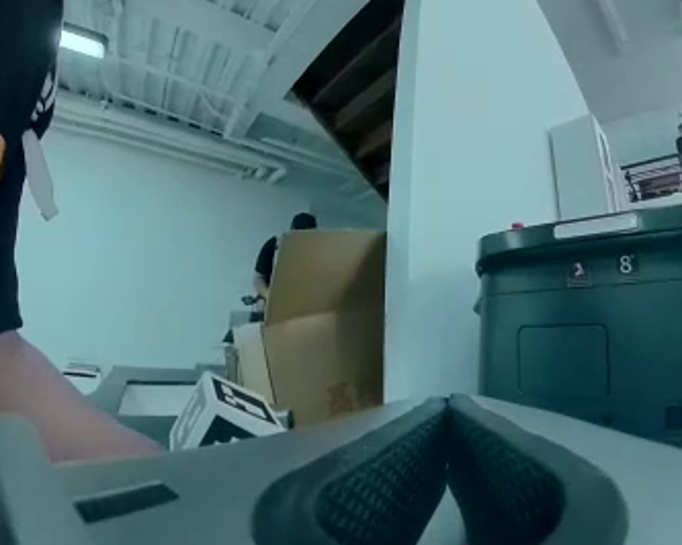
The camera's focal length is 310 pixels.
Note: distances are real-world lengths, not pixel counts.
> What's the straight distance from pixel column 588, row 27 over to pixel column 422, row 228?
About 5.70 m
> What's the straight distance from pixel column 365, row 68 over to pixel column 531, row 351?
About 1.97 m
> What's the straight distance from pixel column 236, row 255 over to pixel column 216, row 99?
About 1.52 m
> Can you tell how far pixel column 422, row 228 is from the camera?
About 0.76 m
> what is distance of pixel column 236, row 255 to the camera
About 3.39 m
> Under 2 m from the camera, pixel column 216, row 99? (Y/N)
N
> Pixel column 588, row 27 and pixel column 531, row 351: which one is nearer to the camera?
Pixel column 531, row 351
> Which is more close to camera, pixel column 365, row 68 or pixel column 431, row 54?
Pixel column 431, row 54
